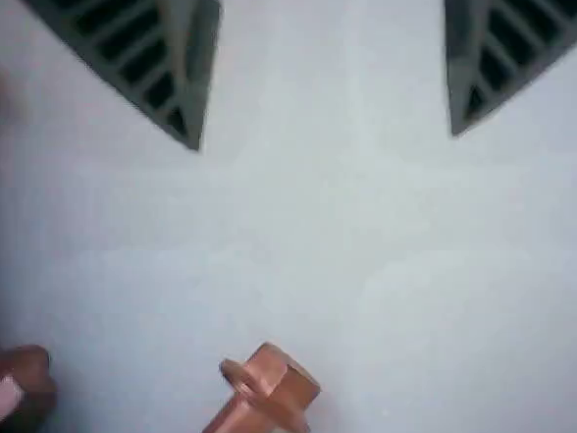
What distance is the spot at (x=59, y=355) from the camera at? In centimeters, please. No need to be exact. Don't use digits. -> twenty-two centimetres
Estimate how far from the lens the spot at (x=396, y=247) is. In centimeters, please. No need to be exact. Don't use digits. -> twenty-one centimetres
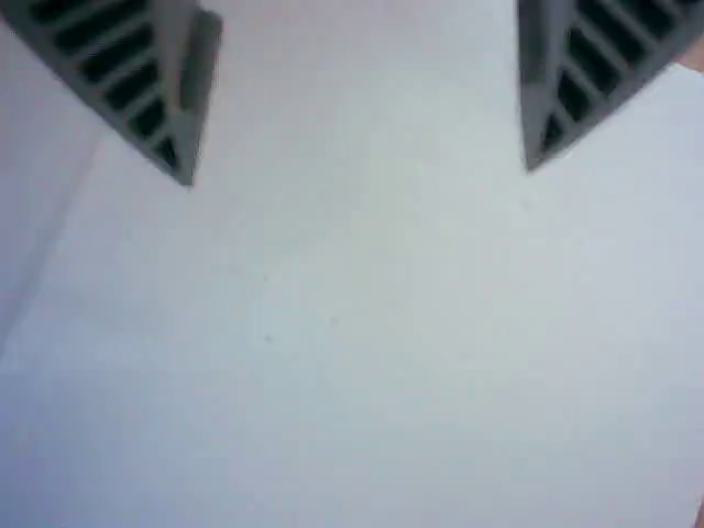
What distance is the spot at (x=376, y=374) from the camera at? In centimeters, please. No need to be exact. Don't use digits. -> twenty-three centimetres
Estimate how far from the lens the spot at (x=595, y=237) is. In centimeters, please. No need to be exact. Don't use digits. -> twenty-two centimetres
